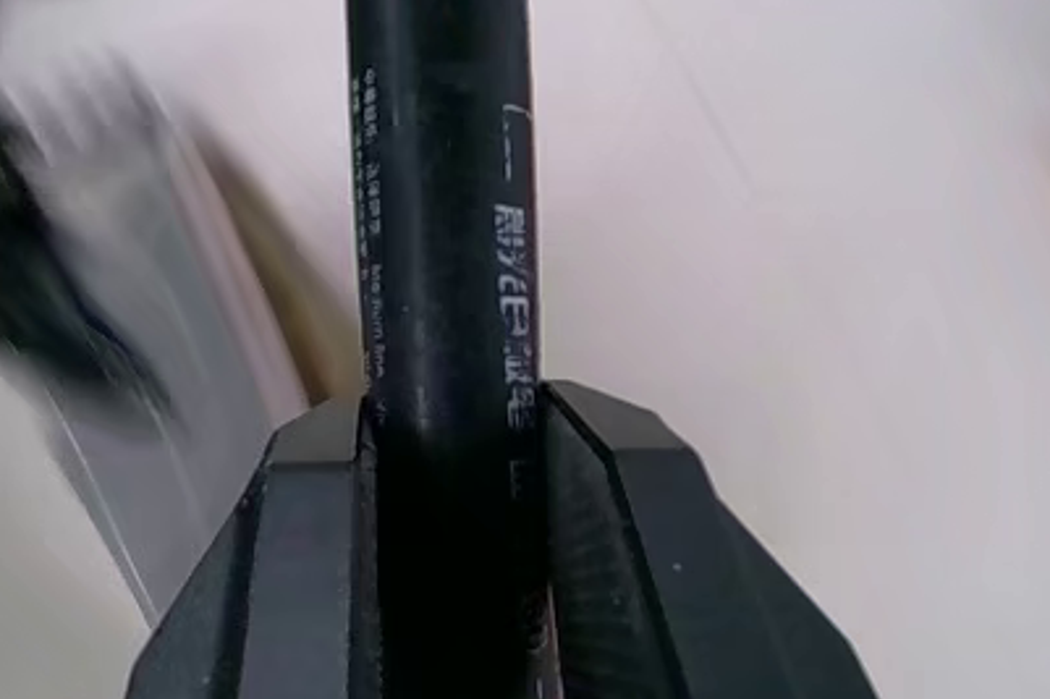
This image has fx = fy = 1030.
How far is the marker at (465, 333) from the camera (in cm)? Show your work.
Actual span: about 1.6 cm
Endpoints: (364, 338), (536, 331)
Span in pixels = sqrt((536 - 364)^2 + (338 - 331)^2) = 172 px
Depth = focal length * actual span / span in pixels = 1030 * 1.6 / 172 = 9.6 cm
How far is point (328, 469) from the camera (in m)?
0.08
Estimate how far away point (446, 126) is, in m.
0.09
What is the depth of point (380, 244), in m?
0.09
